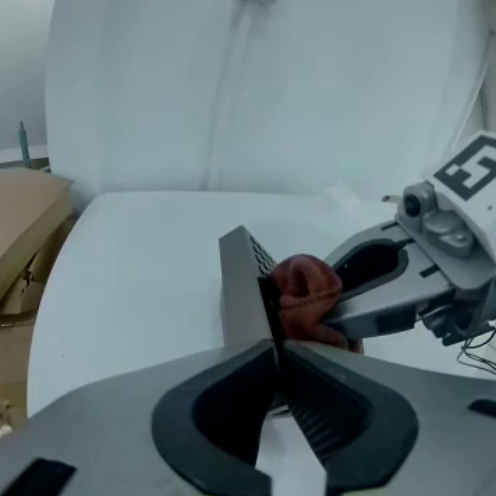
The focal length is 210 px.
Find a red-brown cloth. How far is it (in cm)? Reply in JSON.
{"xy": [310, 287], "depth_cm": 14.1}
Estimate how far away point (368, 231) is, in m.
0.18
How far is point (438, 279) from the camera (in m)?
0.11
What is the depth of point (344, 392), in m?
0.06
